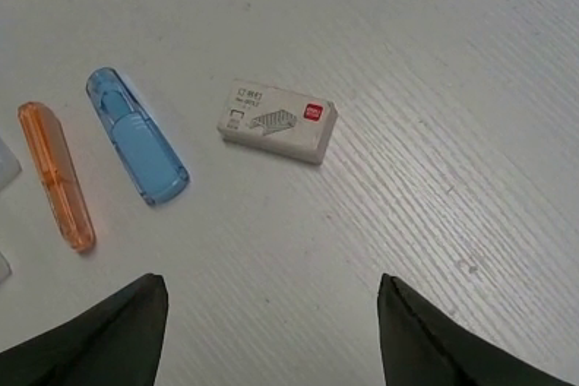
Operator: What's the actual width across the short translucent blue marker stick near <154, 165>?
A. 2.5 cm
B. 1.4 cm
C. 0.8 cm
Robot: A.
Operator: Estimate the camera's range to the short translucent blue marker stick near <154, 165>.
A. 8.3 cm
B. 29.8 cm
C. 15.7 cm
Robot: B.
